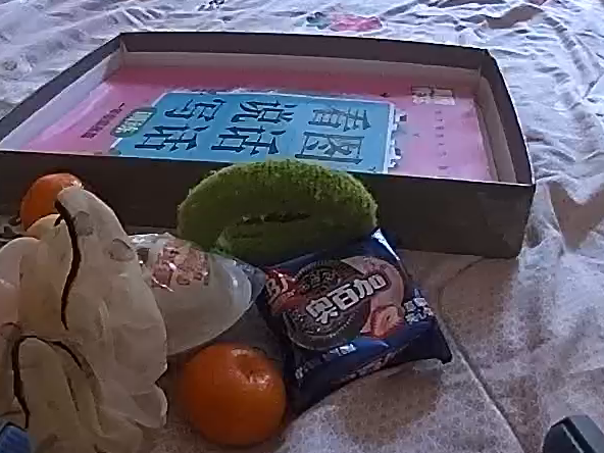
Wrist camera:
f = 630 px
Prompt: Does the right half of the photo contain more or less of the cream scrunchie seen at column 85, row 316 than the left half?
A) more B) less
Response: B) less

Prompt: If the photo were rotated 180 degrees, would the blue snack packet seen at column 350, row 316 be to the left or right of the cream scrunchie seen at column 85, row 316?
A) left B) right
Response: A) left

